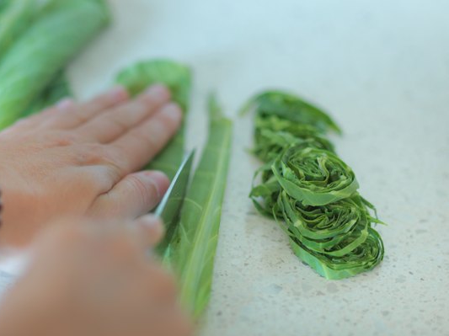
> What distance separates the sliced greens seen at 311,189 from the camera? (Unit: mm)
~728 mm
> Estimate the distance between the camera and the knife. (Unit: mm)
~751 mm
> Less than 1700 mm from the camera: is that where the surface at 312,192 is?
yes
